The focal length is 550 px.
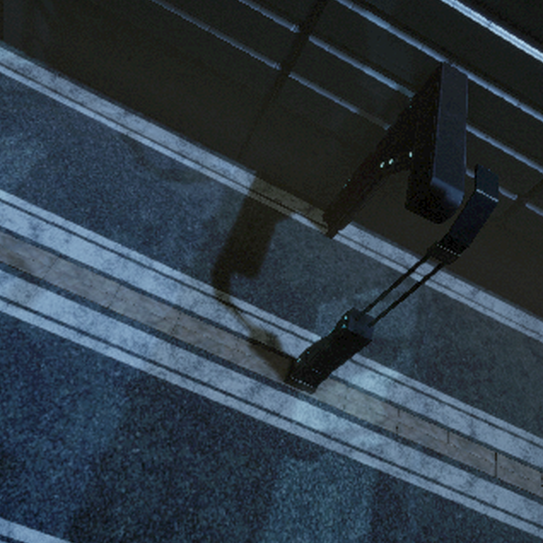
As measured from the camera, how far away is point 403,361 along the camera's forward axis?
40.5 ft

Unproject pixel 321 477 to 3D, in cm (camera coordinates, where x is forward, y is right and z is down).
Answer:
(1022, 95, 376)

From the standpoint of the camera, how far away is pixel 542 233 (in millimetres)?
12473

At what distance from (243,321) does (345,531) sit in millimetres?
4282

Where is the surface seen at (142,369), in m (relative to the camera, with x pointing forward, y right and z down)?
(9.97, -2.28, 1.73)

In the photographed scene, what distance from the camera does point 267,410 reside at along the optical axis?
10482 mm

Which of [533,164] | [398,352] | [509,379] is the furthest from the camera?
[509,379]

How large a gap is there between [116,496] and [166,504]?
0.79 metres

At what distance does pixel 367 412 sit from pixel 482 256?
17.7ft

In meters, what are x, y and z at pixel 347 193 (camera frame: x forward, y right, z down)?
(12.72, 1.81, -1.85)

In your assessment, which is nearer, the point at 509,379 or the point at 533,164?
the point at 533,164

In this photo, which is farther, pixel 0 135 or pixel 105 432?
pixel 0 135

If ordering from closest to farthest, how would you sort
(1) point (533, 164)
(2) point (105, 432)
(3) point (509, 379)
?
(2) point (105, 432) → (1) point (533, 164) → (3) point (509, 379)

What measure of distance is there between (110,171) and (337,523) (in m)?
8.35

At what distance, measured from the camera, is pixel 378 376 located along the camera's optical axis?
467 inches

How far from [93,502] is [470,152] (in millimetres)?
9576

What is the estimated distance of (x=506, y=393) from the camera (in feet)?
42.8

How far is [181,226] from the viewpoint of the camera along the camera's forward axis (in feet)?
39.0

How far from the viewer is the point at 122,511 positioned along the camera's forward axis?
28.6 ft

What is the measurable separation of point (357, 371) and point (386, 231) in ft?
13.4

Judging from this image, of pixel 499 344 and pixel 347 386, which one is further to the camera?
pixel 499 344

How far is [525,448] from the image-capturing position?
40.7 ft

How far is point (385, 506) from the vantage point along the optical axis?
34.2 ft
